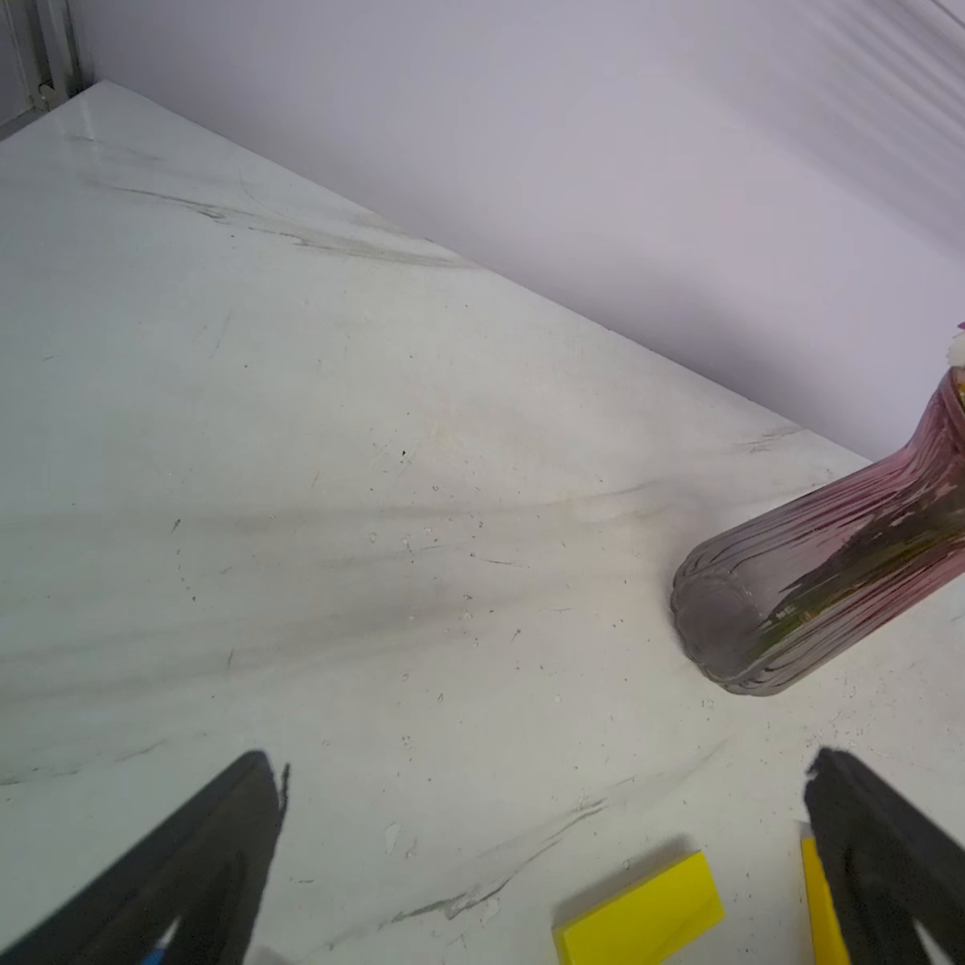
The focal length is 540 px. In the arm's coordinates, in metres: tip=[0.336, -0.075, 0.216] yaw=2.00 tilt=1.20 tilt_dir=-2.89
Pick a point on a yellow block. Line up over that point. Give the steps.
Yellow block: at (670, 909)
Where the gripper would land: (356, 883)
Error right in the picture ≈ 0.160 m
Error up in the picture ≈ -0.006 m
Picture right, in the arm's axes = (cos(yaw), sin(yaw)) = (cos(2.00), sin(2.00)) = (-0.416, 0.909)
Picture up, in the arm's axes = (-sin(yaw), cos(yaw)) = (-0.909, -0.416)
Move = error right × picture right + error up × picture up = 0.160 × (-0.416, 0.909) + (-0.006) × (-0.909, -0.416) = (-0.061, 0.148) m
New position = tip + move = (0.336, -0.075) + (-0.061, 0.148) = (0.275, 0.073) m
Distance to move = √((-0.061)² + 0.148²) = 0.160 m
Lined up before the move (within 0.02 m)? 0.160 ≥ 0.02, so no
